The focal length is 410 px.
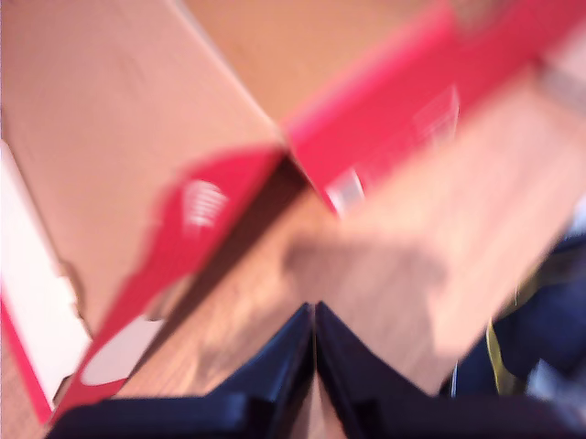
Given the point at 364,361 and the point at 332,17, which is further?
the point at 332,17

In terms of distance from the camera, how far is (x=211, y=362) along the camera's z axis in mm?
262

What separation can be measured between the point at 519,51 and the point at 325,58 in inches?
5.07

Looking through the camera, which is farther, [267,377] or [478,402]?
[267,377]

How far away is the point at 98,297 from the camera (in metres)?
0.26

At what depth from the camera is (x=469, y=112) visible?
261mm

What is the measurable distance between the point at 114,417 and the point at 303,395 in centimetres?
5.8

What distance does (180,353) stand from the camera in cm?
26.9

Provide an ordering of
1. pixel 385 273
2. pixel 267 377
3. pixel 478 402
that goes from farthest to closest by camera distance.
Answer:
pixel 385 273
pixel 267 377
pixel 478 402

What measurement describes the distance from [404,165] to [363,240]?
2.23 inches

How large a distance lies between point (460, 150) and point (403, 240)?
0.223 ft

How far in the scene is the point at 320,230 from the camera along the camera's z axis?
10.56 inches

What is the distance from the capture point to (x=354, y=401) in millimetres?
75

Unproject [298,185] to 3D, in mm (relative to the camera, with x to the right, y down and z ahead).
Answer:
(-4, -29, 281)

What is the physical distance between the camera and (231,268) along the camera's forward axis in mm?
276

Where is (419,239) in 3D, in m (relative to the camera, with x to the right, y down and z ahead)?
(0.070, 0.007, 0.251)

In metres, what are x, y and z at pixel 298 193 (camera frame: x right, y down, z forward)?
(-0.004, -0.024, 0.280)

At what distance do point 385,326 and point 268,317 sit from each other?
7.2 centimetres

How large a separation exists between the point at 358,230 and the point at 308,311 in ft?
0.47

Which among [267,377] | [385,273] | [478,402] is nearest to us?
[478,402]

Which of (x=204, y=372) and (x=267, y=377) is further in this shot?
(x=204, y=372)

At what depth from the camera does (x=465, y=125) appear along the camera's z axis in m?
0.26

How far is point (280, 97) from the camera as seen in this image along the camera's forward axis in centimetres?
30.2
